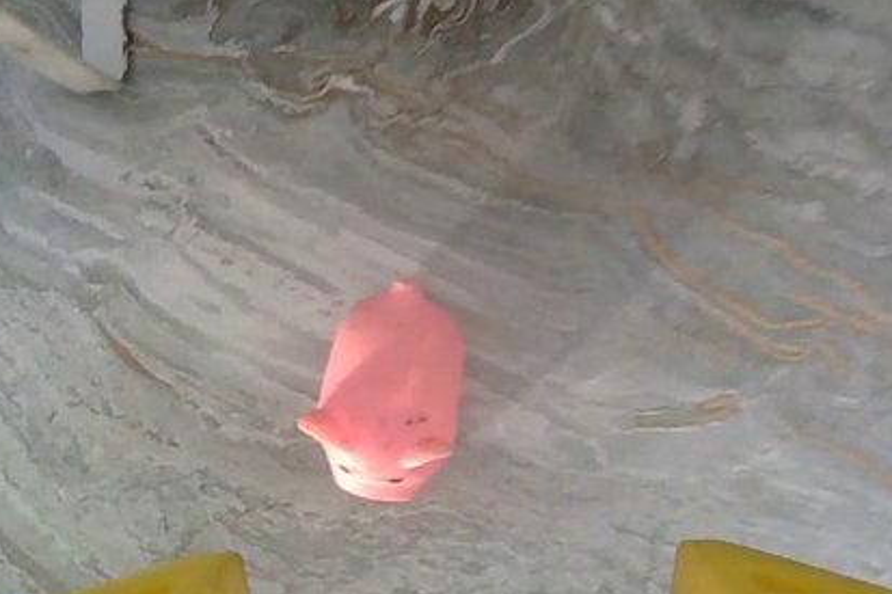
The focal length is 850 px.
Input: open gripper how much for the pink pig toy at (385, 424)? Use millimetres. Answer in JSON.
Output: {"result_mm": 31}
